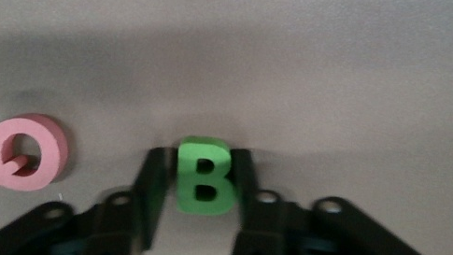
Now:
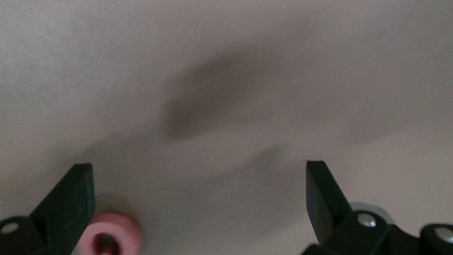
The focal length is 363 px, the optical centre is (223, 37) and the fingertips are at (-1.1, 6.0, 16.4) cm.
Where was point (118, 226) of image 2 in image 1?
[47, 131]
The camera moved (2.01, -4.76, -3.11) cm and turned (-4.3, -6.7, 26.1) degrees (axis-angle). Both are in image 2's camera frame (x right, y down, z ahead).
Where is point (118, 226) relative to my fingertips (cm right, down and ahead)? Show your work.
Same point in image 1: (47, 131)
Lens distortion: small
With the camera's turn undone = (47, 131) rotated by (4.3, 6.7, -26.1) degrees = (147, 154)
Disparity in y = 154 - 226 = -72 px
Pixels from centre = 154 - 37 = 117 px
Depth = (focal length * move down - pixels from centre * move ahead) / disparity = (363 * (-4.76) - 117 * (-3.11)) / (-72) = (-1727.88 - (-363.87)) / (-72) = -1364.01 / (-72) = 18.9 cm
Right of the camera: about -5.5 cm
Down from the camera: about 10.0 cm
Offset = (right, down, depth) - fingertips = (-5.5, 10.0, 18.9) - (-1.1, 6.0, 16.4) = (-4.4, 4.0, 2.5) cm
Between the fingers? no
